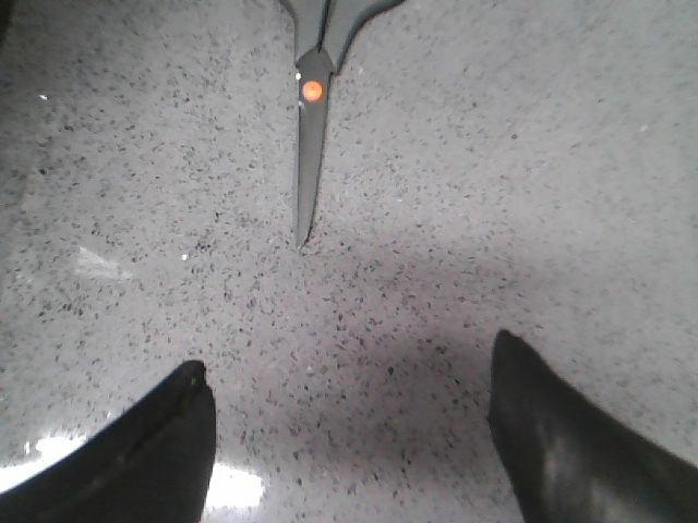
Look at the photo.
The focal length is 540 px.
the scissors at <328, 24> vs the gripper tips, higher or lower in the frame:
higher
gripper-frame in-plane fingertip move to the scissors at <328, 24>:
left 14 mm and up 82 mm
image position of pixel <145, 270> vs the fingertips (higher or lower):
higher
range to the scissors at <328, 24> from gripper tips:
225 mm
